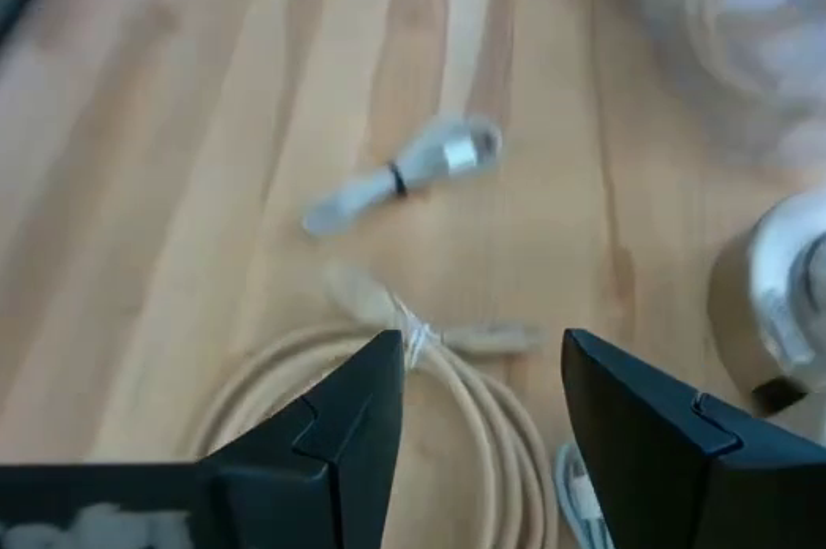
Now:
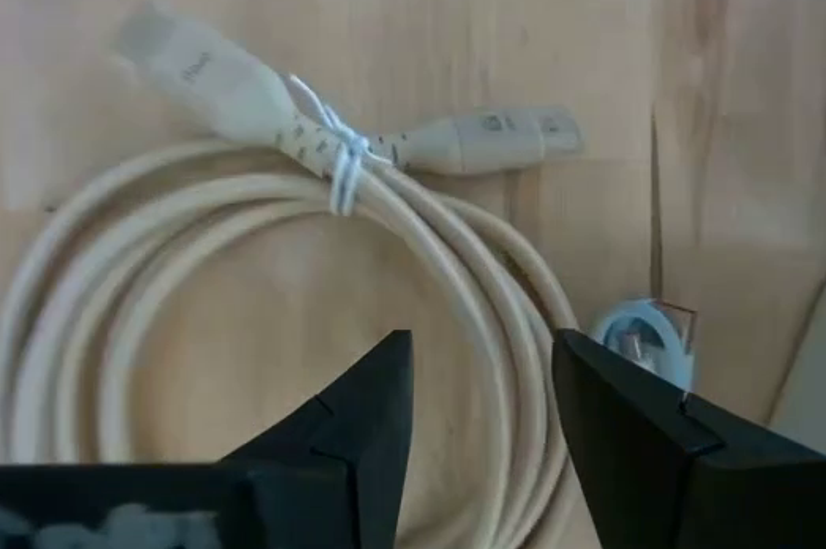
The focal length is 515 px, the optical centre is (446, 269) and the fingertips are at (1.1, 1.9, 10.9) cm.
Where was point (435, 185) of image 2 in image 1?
[463, 361]
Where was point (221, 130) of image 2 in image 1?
[355, 316]
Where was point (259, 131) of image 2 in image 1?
[375, 318]
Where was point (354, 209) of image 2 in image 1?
[417, 364]
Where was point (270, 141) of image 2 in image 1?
[380, 322]
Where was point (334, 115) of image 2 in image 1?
[412, 314]
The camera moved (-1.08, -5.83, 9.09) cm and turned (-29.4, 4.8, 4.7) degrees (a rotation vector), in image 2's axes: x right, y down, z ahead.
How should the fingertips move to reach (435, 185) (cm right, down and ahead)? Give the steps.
Match in image 1: (463, 361)
Lens distortion: small
Without the rotation = (463, 361) rotated by (29.4, -4.8, -4.7) degrees = (415, 89)
Disparity in y = 89 − 185 = -96 px
Pixels from centre = 89 − 269 = -180 px
Depth = (focal length × move down − pixels from centre × move ahead) ÷ disparity = (515 × (-5.83) − (-180) × 9.09) ÷ (-96) = (-3002.45 − (-1636.2)) ÷ (-96) = -1366.25 ÷ (-96) = 14.2 cm
Right of the camera = (x − centre x) × depth ÷ focal length = (435 − 446) × 14.2 ÷ 515 = -0.3 cm
Down from the camera = (y − centre y) × depth ÷ focal length = (185 − 269) × 14.2 ÷ 515 = -2.3 cm
From the fingertips = (right, down, depth) − fingertips = (-0.3, -2.3, 14.2) − (1.1, 1.9, 10.9) = (-1.4, -4.2, 3.3) cm
Would closing now pinch that exact spot? no
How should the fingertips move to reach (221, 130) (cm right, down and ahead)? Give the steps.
Match in image 1: (355, 316)
Lens distortion: small
Without the rotation = (355, 316) rotated by (29.4, -4.8, -4.7) degrees = (291, 47)
Disparity in y = 47 − 130 = -83 px
Pixels from centre = 47 − 269 = -222 px
Depth = (focal length × move down − pixels from centre × move ahead) ÷ disparity = (515 × (-5.83) − (-222) × 9.09) ÷ (-83) = (-3002.45 − (-2017.98)) ÷ (-83) = -984.47 ÷ (-83) = 11.9 cm
Right of the camera = (x − centre x) × depth ÷ focal length = (221 − 446) × 11.9 ÷ 515 = -5.2 cm
Down from the camera = (y − centre y) × depth ÷ focal length = (130 − 269) × 11.9 ÷ 515 = -3.2 cm
From the fingertips = (right, down, depth) − fingertips = (-5.2, -3.2, 11.9) − (1.1, 1.9, 10.9) = (-6.3, -5.1, 1.0) cm
Would closing now pinch that exact spot? no
